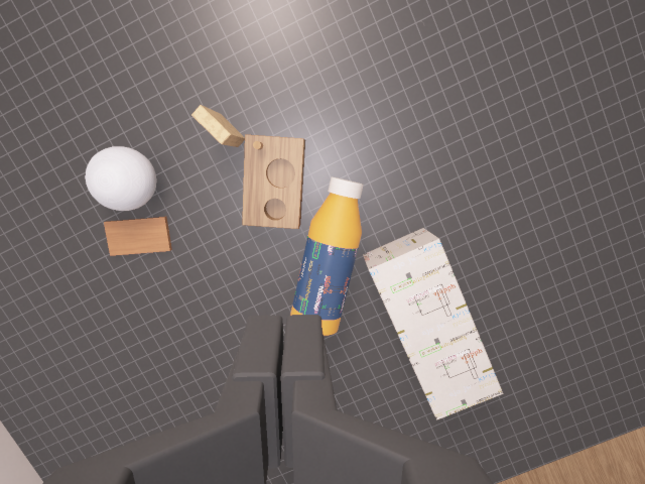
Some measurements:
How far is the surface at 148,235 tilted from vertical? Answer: 90 degrees.
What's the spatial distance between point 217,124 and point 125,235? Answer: 15.9 centimeters.
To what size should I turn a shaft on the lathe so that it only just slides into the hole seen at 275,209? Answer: 2.0 centimeters.
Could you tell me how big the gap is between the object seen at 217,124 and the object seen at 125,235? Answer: 9.8 centimeters.
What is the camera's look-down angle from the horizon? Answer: 79 degrees.
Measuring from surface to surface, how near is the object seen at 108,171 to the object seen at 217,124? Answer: 6.3 centimeters.
